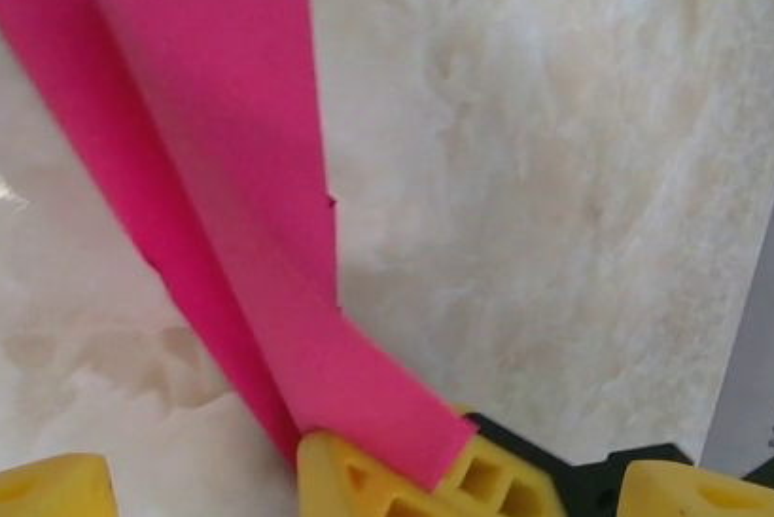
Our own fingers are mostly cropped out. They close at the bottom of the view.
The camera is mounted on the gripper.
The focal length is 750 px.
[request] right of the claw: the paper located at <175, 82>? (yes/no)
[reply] no
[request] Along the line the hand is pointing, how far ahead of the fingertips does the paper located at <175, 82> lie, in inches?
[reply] approx. 3.2 in
